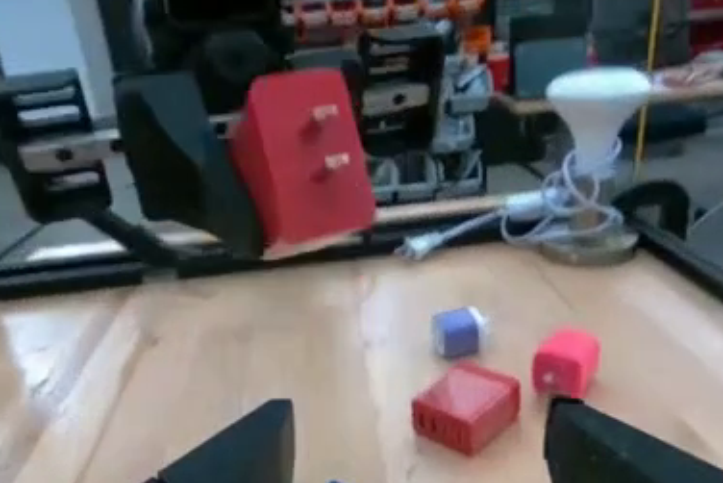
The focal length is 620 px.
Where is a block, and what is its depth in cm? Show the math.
Position in the image: (464, 410)
Opposite edges: (428, 390), (509, 425)
Apparent size = √((509 - 428)² + (425 - 390)²) = 88 px
Real size ≈ 5.4 cm
Distance = focal length · real size / apparent size = 620 · 5.4 / 88 = 38.0 cm
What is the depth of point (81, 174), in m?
0.249
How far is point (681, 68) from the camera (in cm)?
247.3
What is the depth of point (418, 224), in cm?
72.9
